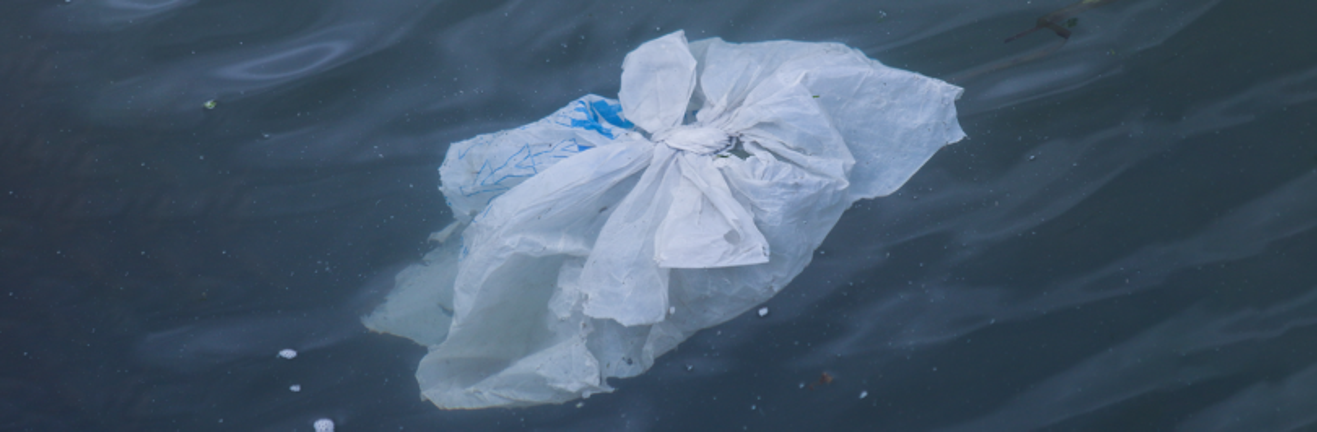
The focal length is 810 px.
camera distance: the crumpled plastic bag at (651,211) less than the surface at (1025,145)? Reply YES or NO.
YES
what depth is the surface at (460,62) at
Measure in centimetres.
Roughly 62.1 cm.
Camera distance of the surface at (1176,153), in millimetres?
616 mm from the camera.
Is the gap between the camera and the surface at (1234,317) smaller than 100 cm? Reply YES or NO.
YES
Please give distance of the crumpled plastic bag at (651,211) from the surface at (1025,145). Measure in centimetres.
About 32.4 cm apart.
